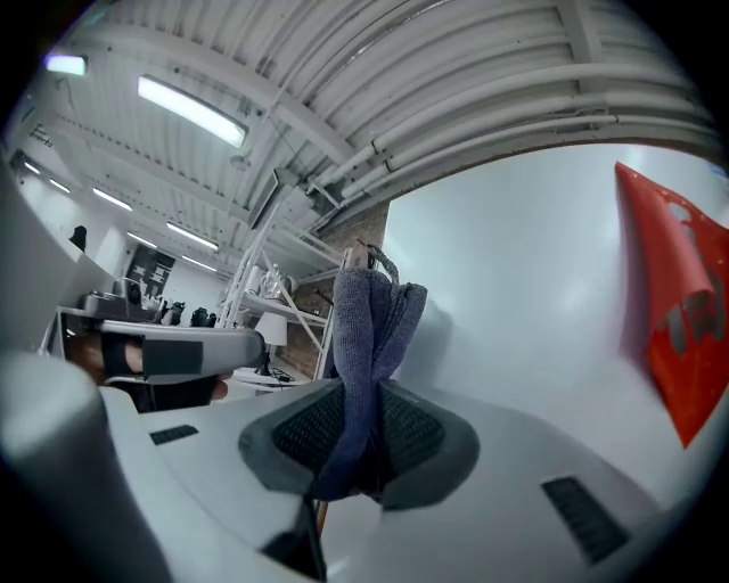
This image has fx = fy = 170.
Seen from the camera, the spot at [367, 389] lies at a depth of 0.096 meters.
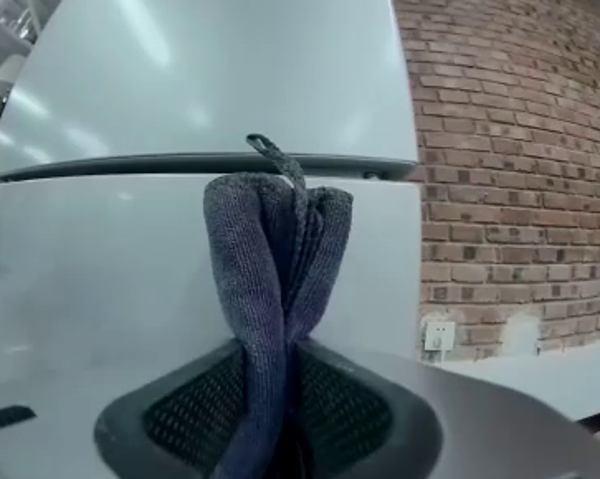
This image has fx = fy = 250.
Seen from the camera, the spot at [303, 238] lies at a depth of 0.104 meters.
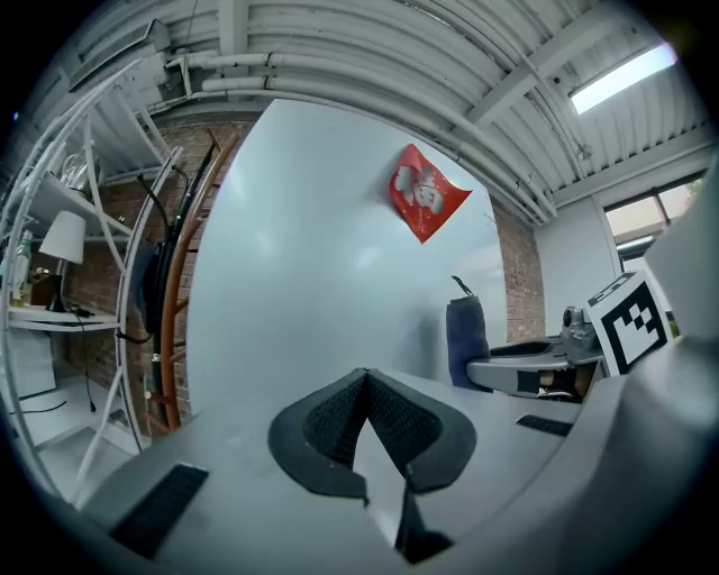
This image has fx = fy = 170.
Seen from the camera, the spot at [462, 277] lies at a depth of 0.249 meters.
